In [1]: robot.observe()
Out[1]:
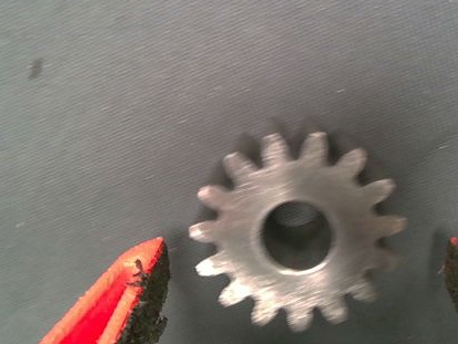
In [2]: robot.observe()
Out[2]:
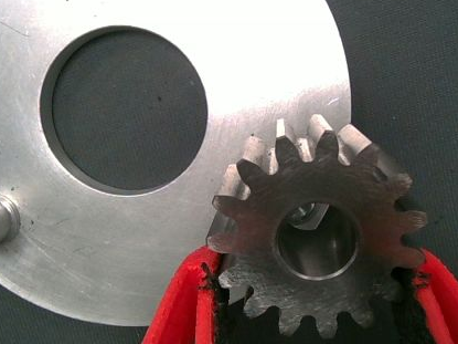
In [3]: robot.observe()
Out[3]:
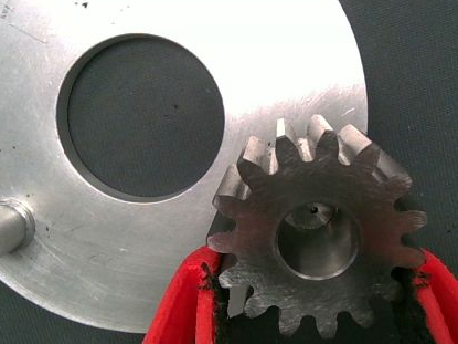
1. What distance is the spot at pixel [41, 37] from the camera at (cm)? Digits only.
12.8
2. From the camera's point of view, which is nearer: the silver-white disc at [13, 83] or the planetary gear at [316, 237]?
planetary gear
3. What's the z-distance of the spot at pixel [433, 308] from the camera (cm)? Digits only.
7.1
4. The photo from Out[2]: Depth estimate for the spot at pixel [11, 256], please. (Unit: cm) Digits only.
14.1
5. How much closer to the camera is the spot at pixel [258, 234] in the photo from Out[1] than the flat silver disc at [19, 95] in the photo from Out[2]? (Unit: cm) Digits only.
3.7
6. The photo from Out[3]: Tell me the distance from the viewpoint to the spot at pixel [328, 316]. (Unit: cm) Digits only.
8.2
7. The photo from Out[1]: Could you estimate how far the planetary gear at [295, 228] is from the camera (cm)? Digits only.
10.3
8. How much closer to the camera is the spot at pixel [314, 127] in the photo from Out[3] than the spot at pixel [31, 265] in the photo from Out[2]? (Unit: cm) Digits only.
3.8
